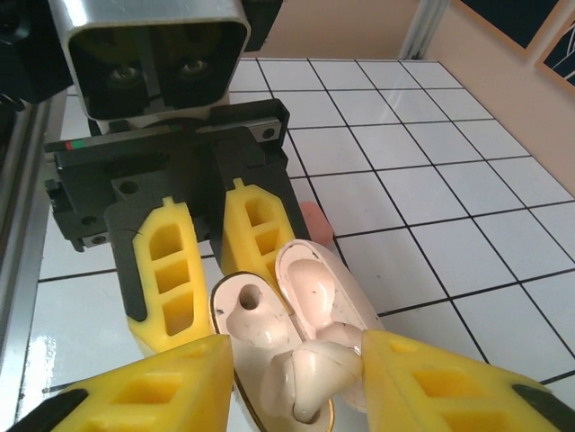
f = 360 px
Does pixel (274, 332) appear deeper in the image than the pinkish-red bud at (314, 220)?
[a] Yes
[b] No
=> [b]
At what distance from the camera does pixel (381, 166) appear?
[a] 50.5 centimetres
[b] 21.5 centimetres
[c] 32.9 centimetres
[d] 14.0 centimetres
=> [a]
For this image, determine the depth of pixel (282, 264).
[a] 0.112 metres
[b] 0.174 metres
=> [a]
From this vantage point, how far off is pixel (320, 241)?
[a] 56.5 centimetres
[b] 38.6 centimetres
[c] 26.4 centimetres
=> [b]
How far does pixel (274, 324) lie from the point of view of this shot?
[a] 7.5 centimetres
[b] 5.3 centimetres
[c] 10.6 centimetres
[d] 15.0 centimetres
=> [c]
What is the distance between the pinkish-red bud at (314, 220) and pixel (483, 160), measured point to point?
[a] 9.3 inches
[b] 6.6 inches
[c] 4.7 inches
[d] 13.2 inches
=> [d]
